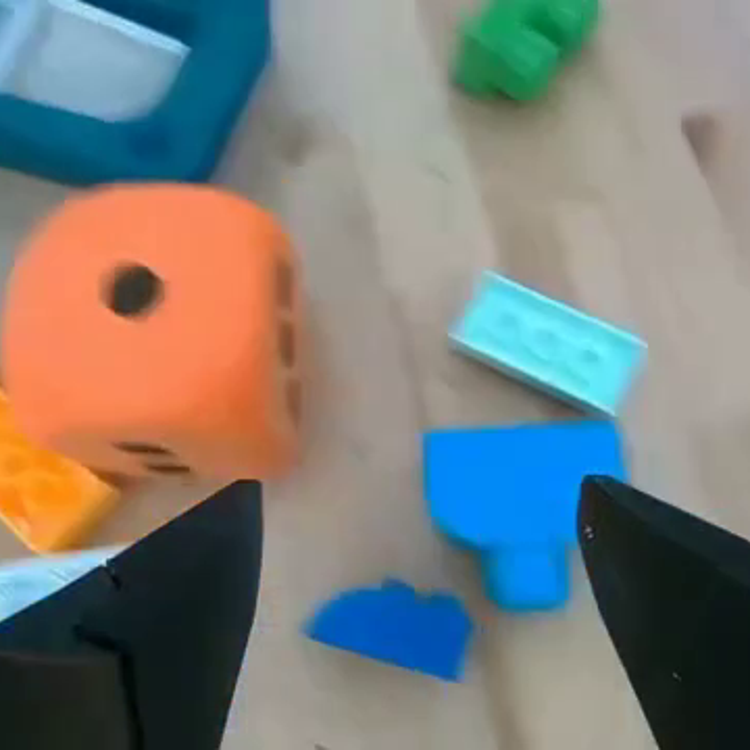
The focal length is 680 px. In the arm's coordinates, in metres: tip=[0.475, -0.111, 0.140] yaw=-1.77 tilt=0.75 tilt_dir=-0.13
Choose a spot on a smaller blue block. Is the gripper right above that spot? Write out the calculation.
Smaller blue block: pixel (392, 623)
Spot straight below the gripper: (408, 582)
Offset right in the picture: about -0.006 m
Offset up in the picture: about -0.012 m
Picture right, in the arm's axes = (cos(yaw), sin(yaw)) = (cos(-1.77), sin(-1.77)) = (-0.198, -0.980)
Picture up, in the arm's axes = (-sin(yaw), cos(yaw)) = (0.980, -0.198)
Move = offset right * picture right + offset up * picture up = -0.006 * (-0.198, -0.980) + (-0.012) * (0.980, -0.198) = (-0.011, 0.008) m
Target = tip + move = (0.475, -0.111) + (-0.011, 0.008) = (0.464, -0.103) m
Length of the move = sqrt((-0.011)^2 + 0.008^2) = 0.014 m
Lined up (within 0.02 m)? 0.014 < 0.02, so yes
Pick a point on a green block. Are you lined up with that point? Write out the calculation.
Green block: pixel (523, 42)
Spot straight below the gripper: (408, 582)
Offset right in the picture: about 0.054 m
Offset up in the picture: about 0.214 m
Picture right, in the arm's axes = (cos(yaw), sin(yaw)) = (cos(-1.77), sin(-1.77)) = (-0.198, -0.980)
Picture up, in the arm's axes = (-sin(yaw), cos(yaw)) = (0.980, -0.198)
Move = offset right * picture right + offset up * picture up = 0.054 * (-0.198, -0.980) + 0.214 * (0.980, -0.198) = (0.199, -0.095) m
Target = tip + move = (0.475, -0.111) + (0.199, -0.095) = (0.674, -0.206) m
Length of the move = sqrt(0.199^2 + (-0.095)^2) = 0.221 m
Lined up (within 0.02 m)? 0.221 >= 0.02, so no
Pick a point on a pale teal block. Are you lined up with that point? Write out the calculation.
Pale teal block: pixel (551, 346)
Spot straight below the gripper: (408, 582)
Offset right in the picture: about 0.054 m
Offset up in the picture: about 0.084 m
Picture right, in the arm's axes = (cos(yaw), sin(yaw)) = (cos(-1.77), sin(-1.77)) = (-0.198, -0.980)
Picture up, in the arm's axes = (-sin(yaw), cos(yaw)) = (0.980, -0.198)
Move = offset right * picture right + offset up * picture up = 0.054 * (-0.198, -0.980) + 0.084 * (0.980, -0.198) = (0.072, -0.070) m
Target = tip + move = (0.475, -0.111) + (0.072, -0.070) = (0.547, -0.181) m
Length of the move = sqrt(0.072^2 + (-0.070)^2) = 0.100 m
Lined up (within 0.02 m)? 0.100 >= 0.02, so no
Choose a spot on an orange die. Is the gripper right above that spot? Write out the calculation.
Orange die: pixel (159, 323)
Spot straight below the gripper: (408, 582)
Offset right in the picture: about -0.069 m
Offset up in the picture: about 0.065 m
Picture right, in the arm's axes = (cos(yaw), sin(yaw)) = (cos(-1.77), sin(-1.77)) = (-0.198, -0.980)
Picture up, in the arm's axes = (-sin(yaw), cos(yaw)) = (0.980, -0.198)
Move = offset right * picture right + offset up * picture up = -0.069 * (-0.198, -0.980) + 0.065 * (0.980, -0.198) = (0.077, 0.055) m
Target = tip + move = (0.475, -0.111) + (0.077, 0.055) = (0.552, -0.056) m
Length of the move = sqrt(0.077^2 + 0.055^2) = 0.095 m
Lined up (within 0.02 m)? 0.095 >= 0.02, so no
